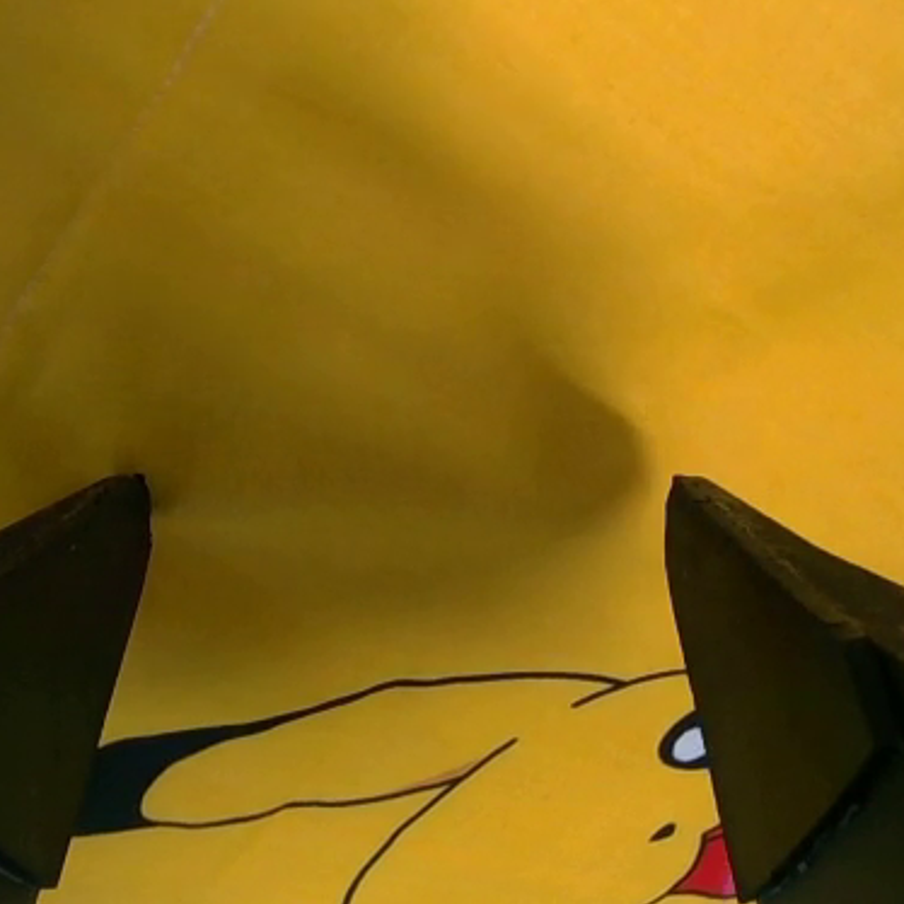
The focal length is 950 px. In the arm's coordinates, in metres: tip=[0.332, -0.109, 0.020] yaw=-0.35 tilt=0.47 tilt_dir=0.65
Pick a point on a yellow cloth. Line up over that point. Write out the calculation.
Yellow cloth: at (412, 177)
Where the gripper would land: (394, 485)
Error right in the image ≈ 0.003 m
Error up in the image ≈ 0.050 m
Image right, in the arm's axes = (cos(yaw), sin(yaw)) = (cos(-0.35), sin(-0.35)) = (0.939, -0.343)
Image up, in the arm's axes = (-sin(yaw), cos(yaw)) = (0.343, 0.939)
Move = error right * image right + error up * image up = 0.003 * (0.939, -0.343) + 0.050 * (0.343, 0.939) = (0.020, 0.046) m
Goal = tip + move = (0.332, -0.109) + (0.020, 0.046) = (0.352, -0.063) m
Distance to move = sqrt(0.020^2 + 0.046^2) = 0.050 m
Already lined up (within 0.02 m)? 0.050 >= 0.02, so no
